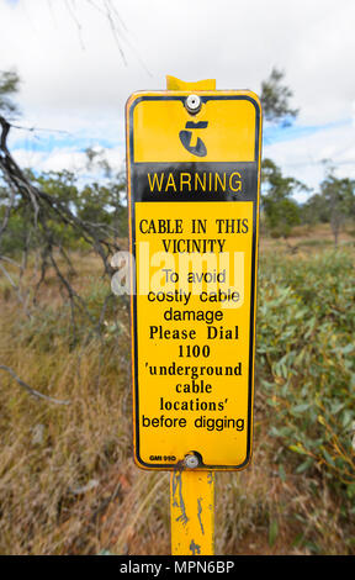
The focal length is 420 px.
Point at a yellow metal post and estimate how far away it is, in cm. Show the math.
Location: (192, 484)
Edge pixels: (189, 84), (192, 554)
Span in the image = sqrt((192 - 189)^2 + (554 - 84)^2) = 470 px
Actual span ≈ 43.0 cm
Distance from the camera = focal length * actual span / span in the image = 420 * 43.0 / 470 = 38.4 cm
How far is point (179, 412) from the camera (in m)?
0.37
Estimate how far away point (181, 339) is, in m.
0.36
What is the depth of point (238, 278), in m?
0.36
